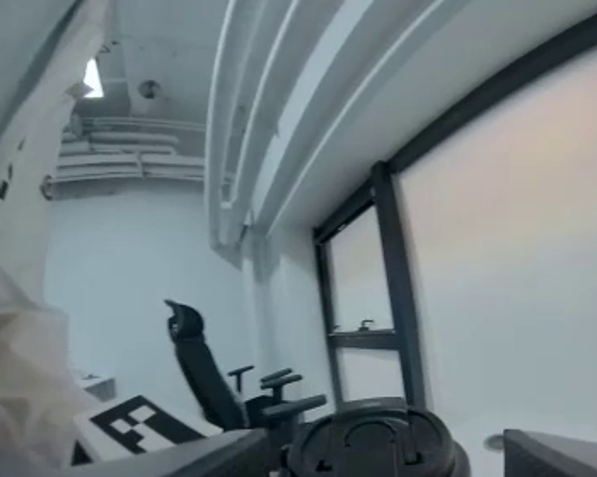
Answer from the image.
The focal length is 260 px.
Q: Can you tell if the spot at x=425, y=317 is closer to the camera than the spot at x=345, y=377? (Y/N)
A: Y.
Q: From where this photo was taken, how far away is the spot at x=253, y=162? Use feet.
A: 5.3 ft.
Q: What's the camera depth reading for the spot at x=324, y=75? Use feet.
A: 3.6 ft.
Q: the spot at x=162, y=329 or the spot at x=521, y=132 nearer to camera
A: The spot at x=521, y=132.
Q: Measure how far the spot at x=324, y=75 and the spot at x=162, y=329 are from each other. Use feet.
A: 9.0 ft.
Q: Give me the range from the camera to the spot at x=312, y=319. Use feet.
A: 6.6 ft.
